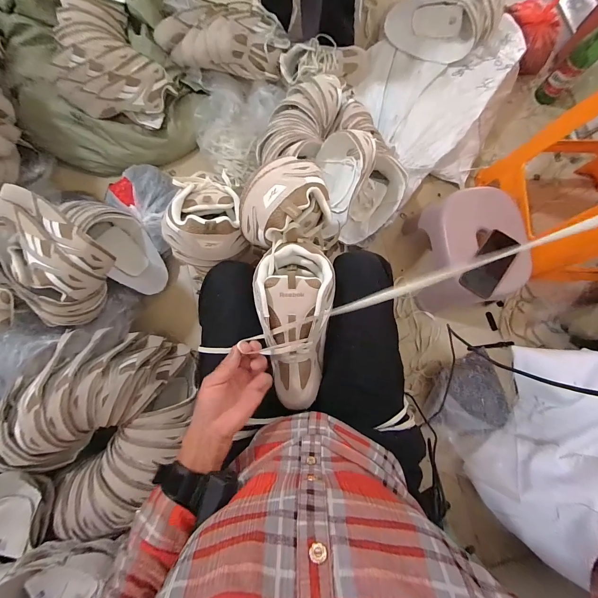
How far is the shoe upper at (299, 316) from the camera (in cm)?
45.3
